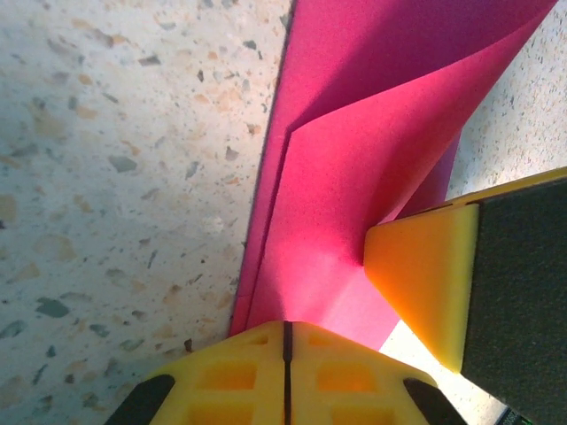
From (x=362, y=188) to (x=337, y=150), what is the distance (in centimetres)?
1.7

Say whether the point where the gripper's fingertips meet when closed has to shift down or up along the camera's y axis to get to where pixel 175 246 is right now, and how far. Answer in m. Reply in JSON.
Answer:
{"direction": "up", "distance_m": 0.027}

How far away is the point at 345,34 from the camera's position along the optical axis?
0.264 feet

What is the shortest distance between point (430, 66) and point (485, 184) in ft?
0.272

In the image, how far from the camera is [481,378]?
6.8cm

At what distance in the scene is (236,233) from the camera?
7.7 centimetres

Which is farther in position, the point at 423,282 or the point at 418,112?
the point at 418,112

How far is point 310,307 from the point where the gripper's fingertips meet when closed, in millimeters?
11

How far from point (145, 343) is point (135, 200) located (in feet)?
0.098

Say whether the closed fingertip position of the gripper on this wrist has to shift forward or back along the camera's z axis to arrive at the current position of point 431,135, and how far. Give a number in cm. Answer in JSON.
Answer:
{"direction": "forward", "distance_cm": 2.1}

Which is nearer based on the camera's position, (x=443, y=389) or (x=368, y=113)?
(x=368, y=113)

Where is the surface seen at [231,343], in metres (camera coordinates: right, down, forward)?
(-0.011, 0.029, 0.076)

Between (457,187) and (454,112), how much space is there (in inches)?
1.50

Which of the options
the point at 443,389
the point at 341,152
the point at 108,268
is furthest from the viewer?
the point at 443,389

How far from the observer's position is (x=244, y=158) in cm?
7.4

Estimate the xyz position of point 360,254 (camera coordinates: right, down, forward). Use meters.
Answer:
(0.024, 0.013, 0.107)

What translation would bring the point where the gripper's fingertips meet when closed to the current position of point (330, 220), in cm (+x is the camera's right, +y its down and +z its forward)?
(1.1, -3.2, 0.1)

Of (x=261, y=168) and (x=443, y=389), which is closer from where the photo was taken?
(x=261, y=168)

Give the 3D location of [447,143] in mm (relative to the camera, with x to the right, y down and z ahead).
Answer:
(60, -25, 124)

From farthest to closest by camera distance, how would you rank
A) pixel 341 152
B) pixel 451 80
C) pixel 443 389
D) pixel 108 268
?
pixel 443 389
pixel 451 80
pixel 341 152
pixel 108 268

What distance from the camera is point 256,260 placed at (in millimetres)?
82

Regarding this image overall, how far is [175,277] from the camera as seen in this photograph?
70mm

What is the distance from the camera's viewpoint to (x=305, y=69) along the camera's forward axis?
7.6 centimetres

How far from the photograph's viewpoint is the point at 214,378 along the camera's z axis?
69 millimetres

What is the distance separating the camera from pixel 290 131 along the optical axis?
7.8cm
